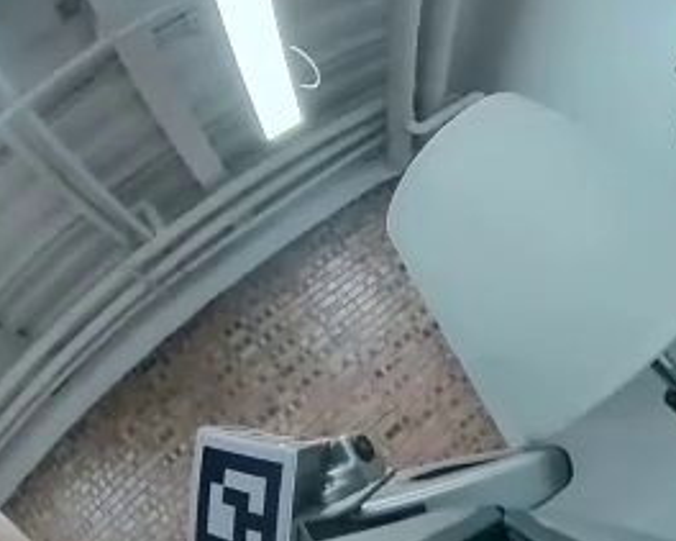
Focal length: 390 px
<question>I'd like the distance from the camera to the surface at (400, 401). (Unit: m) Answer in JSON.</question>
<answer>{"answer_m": 2.11}</answer>
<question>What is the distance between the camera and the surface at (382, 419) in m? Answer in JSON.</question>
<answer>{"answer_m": 2.09}</answer>
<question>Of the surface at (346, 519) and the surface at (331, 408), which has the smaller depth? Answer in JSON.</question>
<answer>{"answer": "surface at (346, 519)"}</answer>
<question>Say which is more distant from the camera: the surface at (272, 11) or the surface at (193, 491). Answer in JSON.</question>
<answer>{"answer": "surface at (272, 11)"}</answer>
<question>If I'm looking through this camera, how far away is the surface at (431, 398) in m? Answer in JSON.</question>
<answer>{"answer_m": 2.08}</answer>
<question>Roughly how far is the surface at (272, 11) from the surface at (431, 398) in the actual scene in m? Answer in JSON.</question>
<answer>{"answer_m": 1.96}</answer>
